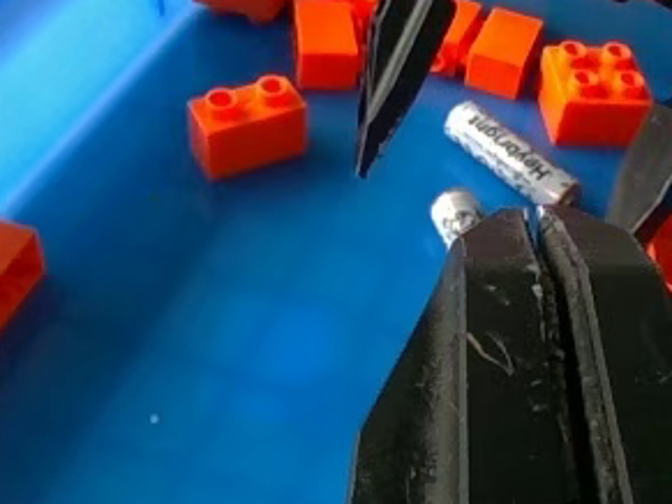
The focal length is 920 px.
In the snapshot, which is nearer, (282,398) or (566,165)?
(282,398)

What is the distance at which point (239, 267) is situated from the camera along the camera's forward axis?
0.787 feet

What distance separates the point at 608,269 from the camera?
0.07 metres

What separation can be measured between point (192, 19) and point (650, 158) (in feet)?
0.53

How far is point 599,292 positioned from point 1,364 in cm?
17.6

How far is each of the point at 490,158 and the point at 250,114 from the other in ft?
0.23

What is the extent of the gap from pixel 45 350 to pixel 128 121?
8.2 cm

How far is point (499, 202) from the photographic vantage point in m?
0.26

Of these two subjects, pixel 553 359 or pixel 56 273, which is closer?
pixel 553 359

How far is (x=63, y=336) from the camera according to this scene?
0.22 meters

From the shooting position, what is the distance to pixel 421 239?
0.25 m

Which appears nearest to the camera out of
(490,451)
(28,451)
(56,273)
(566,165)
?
(490,451)

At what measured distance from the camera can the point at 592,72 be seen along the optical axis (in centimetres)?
27.8

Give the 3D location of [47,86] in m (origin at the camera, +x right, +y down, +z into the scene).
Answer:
(-0.077, -0.045, 0.254)

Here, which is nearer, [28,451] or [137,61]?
[28,451]

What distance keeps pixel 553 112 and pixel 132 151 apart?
12.6 centimetres

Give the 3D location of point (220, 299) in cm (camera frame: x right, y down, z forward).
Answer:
(-2.8, 1.1, 23.3)

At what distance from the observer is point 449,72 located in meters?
0.30

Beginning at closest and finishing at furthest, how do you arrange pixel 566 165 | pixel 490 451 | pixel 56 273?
1. pixel 490 451
2. pixel 56 273
3. pixel 566 165

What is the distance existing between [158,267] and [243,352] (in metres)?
0.03

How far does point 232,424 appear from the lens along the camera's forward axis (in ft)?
0.69

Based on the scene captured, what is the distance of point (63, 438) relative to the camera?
8.10 inches

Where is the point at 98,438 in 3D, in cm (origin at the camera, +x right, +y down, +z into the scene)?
(-5.0, 3.9, 20.6)
